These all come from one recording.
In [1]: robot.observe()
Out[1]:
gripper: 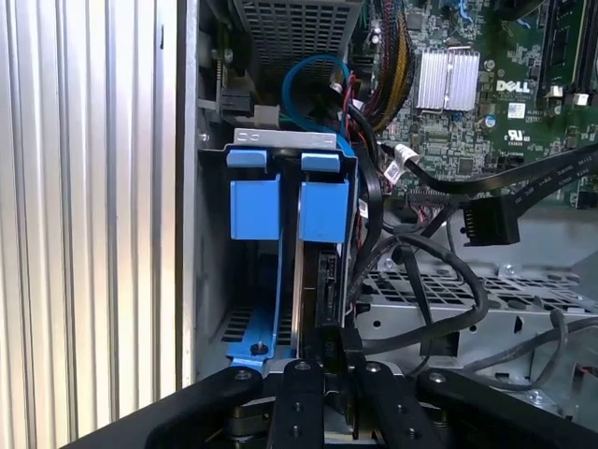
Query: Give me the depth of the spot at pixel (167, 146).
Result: about 31.1 centimeters
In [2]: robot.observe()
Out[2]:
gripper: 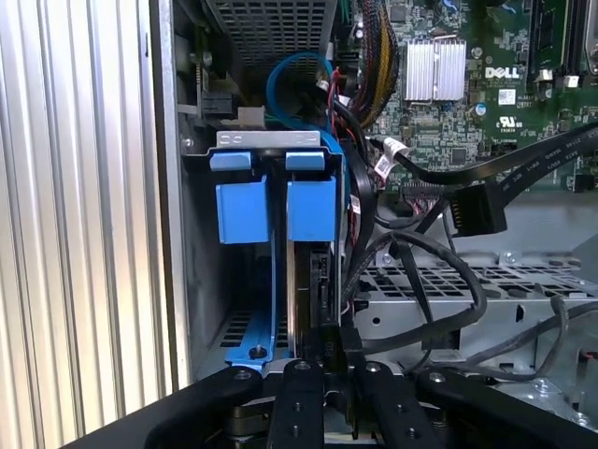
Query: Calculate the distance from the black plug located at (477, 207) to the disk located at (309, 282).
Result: about 8.7 centimeters
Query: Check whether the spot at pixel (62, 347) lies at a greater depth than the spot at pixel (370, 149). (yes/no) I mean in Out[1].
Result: yes
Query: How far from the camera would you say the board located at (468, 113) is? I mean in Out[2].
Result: about 28.6 centimeters
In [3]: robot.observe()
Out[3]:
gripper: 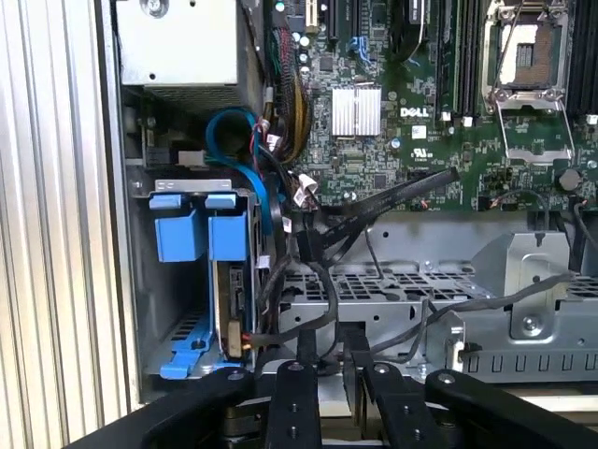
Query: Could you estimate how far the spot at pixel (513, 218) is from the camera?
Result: about 36.8 centimeters
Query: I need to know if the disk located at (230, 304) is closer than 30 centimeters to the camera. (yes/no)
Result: yes
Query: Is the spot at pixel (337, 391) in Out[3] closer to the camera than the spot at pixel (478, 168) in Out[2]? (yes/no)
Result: no
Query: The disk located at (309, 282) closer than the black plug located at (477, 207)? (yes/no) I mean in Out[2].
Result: no
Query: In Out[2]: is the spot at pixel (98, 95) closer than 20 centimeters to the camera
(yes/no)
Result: no
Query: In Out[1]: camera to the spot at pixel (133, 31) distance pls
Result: about 30.0 centimeters
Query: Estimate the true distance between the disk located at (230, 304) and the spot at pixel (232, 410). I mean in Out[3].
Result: about 12.8 centimeters
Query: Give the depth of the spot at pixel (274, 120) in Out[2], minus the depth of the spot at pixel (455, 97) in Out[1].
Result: -6.6 centimeters
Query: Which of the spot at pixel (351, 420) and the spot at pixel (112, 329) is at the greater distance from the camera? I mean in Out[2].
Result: the spot at pixel (112, 329)
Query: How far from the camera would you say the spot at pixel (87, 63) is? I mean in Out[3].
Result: about 35.0 centimeters
